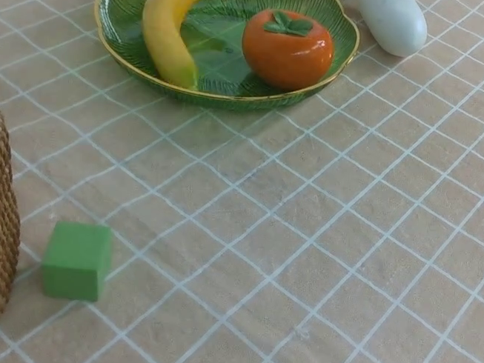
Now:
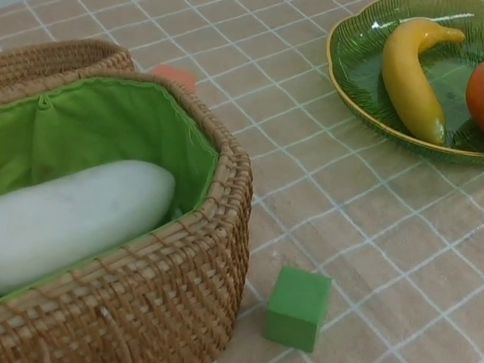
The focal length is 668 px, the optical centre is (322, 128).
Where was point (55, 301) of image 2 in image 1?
out of view
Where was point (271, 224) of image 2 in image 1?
[46, 188]
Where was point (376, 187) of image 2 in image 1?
[158, 141]
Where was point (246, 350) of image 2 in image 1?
[27, 310]
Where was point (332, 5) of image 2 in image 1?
out of view
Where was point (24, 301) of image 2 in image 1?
out of view
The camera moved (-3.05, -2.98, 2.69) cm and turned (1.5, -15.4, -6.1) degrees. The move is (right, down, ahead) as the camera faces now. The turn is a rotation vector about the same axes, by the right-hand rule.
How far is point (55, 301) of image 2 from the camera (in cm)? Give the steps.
Match in image 1: out of view, so can't triangulate
Estimated depth ≈ 30.1 cm
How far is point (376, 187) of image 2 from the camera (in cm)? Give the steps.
Match in image 1: (158, 141)
Lens distortion: small
Corrected for the turn = (158, 141) rotated by (-1.5, 15.4, 6.1) degrees = (339, 150)
Disparity in x = 339 - 376 = -37 px
Pixels from centre = 339 - 322 = 17 px
Depth = (focal length × move right - pixels from centre × move ahead) / disparity = (668 × (-3.05) - 17 × 2.69) / (-37) = (-2037.4 - 45.73) / (-37) = -2083.13 / (-37) = 56.3 cm
